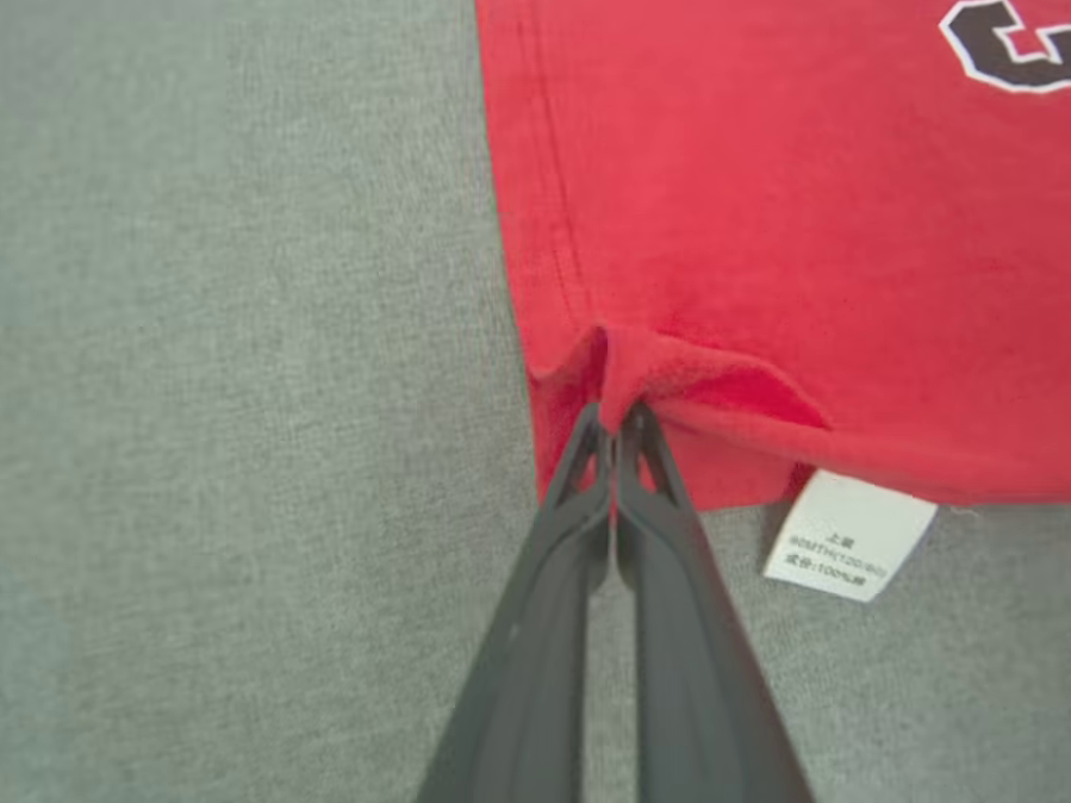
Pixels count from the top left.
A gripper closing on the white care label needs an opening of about 3.0 cm.
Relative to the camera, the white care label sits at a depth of 12.5 cm.
